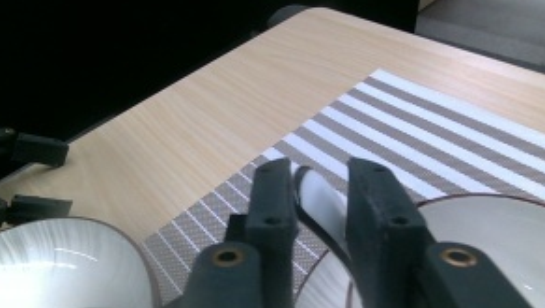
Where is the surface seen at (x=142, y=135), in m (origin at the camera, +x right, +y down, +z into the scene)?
(-0.122, -0.017, 0.387)

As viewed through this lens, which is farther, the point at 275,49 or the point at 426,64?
the point at 275,49

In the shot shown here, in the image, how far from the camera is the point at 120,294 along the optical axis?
240mm

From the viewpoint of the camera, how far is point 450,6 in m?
1.785

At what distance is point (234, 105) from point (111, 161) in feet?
0.404

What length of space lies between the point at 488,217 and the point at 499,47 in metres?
1.579

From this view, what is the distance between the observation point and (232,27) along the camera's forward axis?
140.1 cm

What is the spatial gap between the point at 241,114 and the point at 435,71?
18.4cm

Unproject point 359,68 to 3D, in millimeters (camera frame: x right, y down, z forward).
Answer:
(86, -84, 399)

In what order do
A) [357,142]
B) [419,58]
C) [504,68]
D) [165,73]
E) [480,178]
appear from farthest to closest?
[165,73] > [419,58] > [504,68] > [357,142] > [480,178]

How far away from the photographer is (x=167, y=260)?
275 mm

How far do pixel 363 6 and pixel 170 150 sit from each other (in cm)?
128.3

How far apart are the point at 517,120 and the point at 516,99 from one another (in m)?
0.027

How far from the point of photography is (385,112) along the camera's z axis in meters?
0.342

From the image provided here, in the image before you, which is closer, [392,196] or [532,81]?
[392,196]

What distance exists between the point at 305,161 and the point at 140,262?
145 mm

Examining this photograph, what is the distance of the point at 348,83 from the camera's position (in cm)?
38.4

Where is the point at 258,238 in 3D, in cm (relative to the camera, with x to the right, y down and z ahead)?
(-0.3, 1.6, 7.6)

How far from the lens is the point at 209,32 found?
134.7 centimetres

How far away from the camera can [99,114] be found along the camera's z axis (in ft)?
3.943

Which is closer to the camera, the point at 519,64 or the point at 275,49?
the point at 275,49

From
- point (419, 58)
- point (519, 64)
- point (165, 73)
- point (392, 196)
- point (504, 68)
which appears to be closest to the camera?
point (392, 196)

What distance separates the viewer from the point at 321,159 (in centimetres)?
31.6
